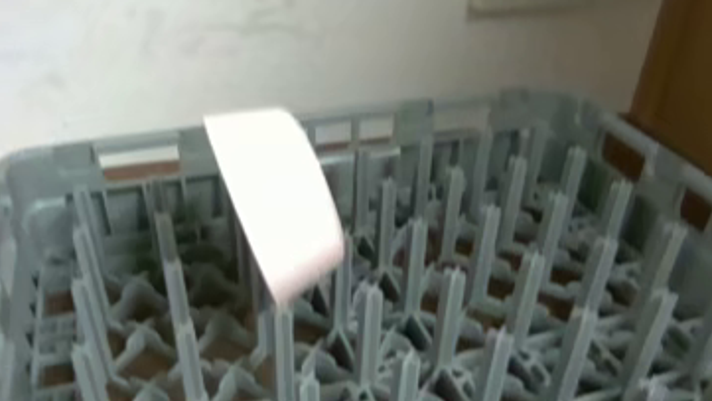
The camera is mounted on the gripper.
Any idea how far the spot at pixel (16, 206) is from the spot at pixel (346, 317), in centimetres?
26
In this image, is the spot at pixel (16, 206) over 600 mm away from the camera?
No.
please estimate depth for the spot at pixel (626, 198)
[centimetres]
50
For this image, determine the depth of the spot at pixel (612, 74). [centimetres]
79
